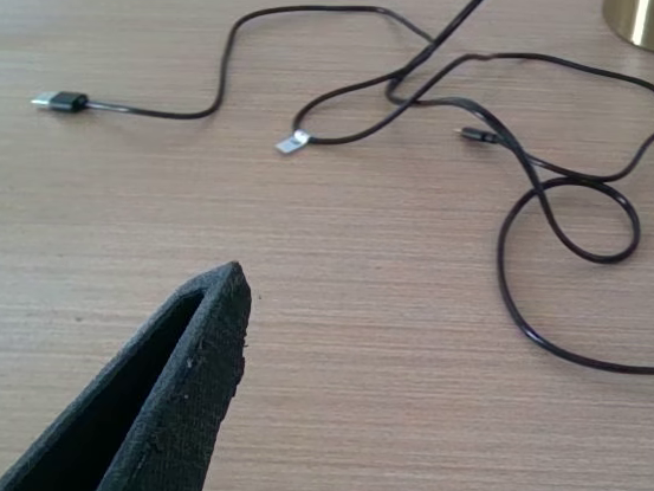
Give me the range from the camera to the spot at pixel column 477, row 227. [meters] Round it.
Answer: About 0.38 m.
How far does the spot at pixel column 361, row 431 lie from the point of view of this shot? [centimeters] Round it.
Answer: About 30 cm.
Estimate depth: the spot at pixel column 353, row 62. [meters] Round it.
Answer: About 0.50 m.
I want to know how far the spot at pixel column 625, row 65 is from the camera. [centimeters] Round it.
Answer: About 47 cm.
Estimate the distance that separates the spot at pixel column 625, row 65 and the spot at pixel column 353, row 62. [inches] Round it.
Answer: About 7 in.
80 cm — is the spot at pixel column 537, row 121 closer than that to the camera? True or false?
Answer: True.
